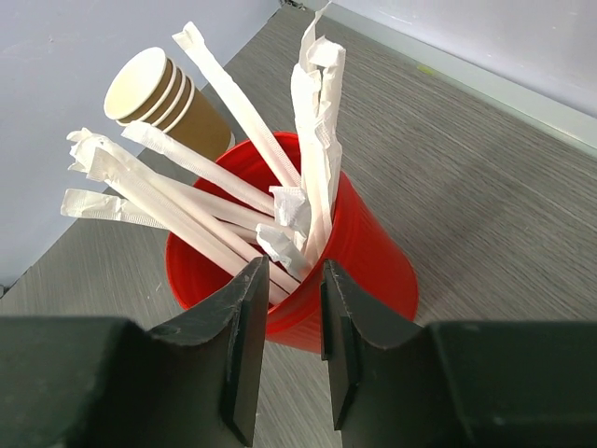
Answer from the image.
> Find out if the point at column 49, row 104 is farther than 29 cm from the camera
yes
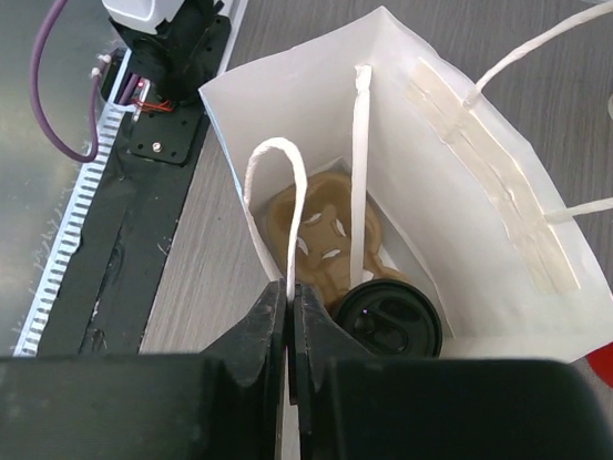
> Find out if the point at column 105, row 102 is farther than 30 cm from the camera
yes
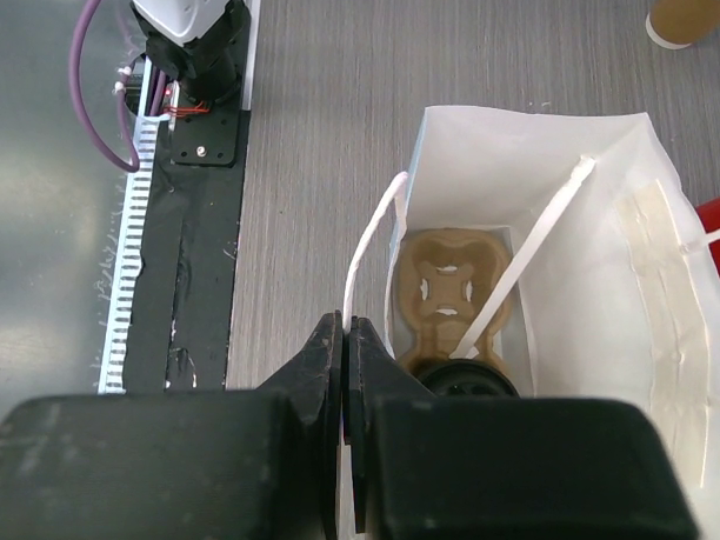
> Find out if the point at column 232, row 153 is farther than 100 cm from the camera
no
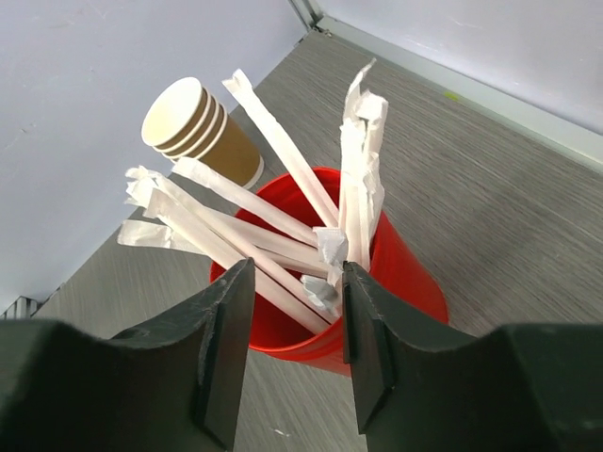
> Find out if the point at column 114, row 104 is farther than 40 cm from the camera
yes
